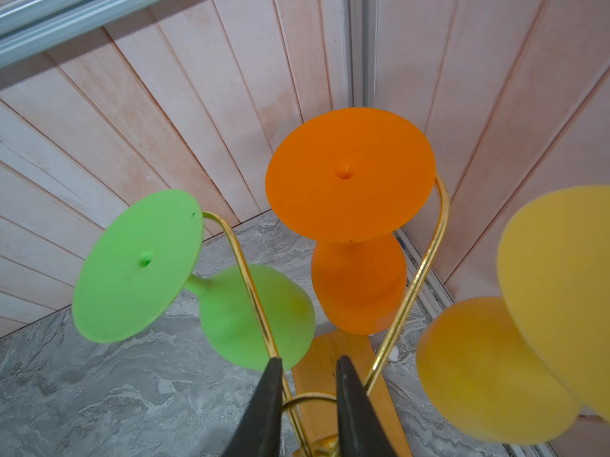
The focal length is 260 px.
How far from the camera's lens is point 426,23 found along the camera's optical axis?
0.258 metres

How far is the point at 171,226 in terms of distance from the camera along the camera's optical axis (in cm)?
13.1

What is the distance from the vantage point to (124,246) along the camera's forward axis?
0.443ft

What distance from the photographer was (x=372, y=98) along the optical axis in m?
0.409

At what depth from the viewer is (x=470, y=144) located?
0.273 meters

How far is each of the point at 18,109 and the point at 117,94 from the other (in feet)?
0.344

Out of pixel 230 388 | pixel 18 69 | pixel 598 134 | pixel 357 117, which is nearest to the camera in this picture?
pixel 357 117

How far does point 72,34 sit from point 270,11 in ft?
0.670

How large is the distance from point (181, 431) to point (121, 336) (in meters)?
0.386

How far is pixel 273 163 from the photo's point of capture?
138 mm

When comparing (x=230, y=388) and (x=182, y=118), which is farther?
(x=230, y=388)

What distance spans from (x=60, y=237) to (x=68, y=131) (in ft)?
0.658

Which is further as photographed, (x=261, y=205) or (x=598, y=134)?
(x=261, y=205)

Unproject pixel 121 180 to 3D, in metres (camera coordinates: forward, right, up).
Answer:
(0.410, -0.286, 0.071)

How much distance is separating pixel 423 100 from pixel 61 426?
0.709m

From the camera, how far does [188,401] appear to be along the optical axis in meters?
0.408

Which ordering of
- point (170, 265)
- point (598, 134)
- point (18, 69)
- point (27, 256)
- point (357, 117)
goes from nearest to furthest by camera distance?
point (170, 265) < point (357, 117) < point (598, 134) < point (18, 69) < point (27, 256)

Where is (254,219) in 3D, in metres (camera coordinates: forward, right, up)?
(0.548, -0.107, 0.018)

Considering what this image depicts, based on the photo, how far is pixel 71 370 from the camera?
0.472 m

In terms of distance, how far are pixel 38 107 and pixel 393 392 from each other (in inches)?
22.03

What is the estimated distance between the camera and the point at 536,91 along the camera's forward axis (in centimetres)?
19.2

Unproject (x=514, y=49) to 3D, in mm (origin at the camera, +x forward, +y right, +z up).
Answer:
(193, 160, 128)
